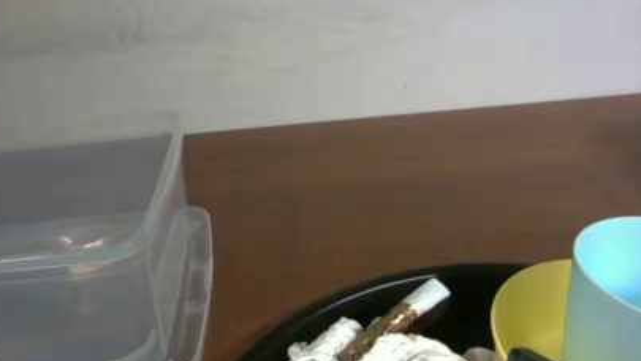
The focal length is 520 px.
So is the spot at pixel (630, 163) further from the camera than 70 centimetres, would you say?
no
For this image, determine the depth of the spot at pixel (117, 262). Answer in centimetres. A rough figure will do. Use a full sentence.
The spot at pixel (117, 262) lies at roughly 24 centimetres from the camera.
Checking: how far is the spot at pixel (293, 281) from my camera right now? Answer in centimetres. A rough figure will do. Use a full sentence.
The camera sees the spot at pixel (293, 281) at a depth of 37 centimetres.
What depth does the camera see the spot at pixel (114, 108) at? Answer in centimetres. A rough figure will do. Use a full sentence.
Relative to the camera, the spot at pixel (114, 108) sits at a depth of 60 centimetres.
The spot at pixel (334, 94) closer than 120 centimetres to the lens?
yes
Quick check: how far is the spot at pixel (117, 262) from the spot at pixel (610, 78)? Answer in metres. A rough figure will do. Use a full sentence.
From the spot at pixel (117, 262) to the spot at pixel (610, 78) it is 0.61 metres.
